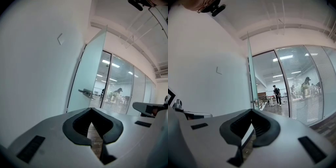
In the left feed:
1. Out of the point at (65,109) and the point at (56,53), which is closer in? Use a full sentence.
Comparing the point at (65,109) and the point at (56,53), the smaller distance from the camera belongs to the point at (56,53).
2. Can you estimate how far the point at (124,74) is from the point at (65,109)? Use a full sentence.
A string stretched from the point at (65,109) to the point at (124,74) would measure 2.08 metres.
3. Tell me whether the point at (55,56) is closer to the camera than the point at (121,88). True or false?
True
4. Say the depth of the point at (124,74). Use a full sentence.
The distance from the camera to the point at (124,74) is 1.31 metres.
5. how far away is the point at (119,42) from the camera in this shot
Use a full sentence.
The range from the camera to the point at (119,42) is 1.31 metres.
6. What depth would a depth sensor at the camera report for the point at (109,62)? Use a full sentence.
The depth of the point at (109,62) is 1.31 metres.
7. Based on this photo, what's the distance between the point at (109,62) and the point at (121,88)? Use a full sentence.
The distance from the point at (109,62) to the point at (121,88) is 0.90 metres.
